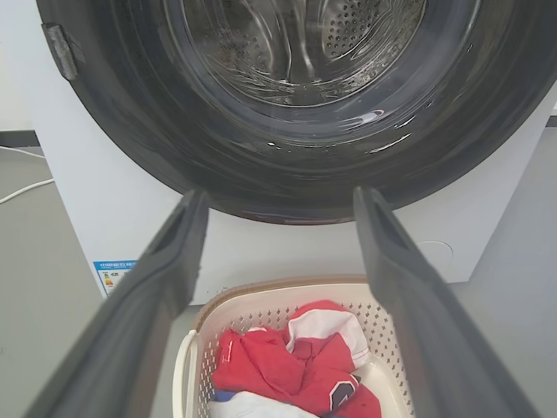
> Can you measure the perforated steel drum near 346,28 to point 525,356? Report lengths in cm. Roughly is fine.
Approx. 58 cm
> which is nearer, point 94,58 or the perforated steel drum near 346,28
Point 94,58
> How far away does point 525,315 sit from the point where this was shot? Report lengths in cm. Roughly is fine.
Approx. 64 cm
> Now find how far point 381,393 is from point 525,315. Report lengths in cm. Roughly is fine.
Approx. 32 cm
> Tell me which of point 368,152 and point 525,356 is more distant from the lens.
Point 525,356
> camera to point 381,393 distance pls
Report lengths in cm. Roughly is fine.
Approx. 53 cm
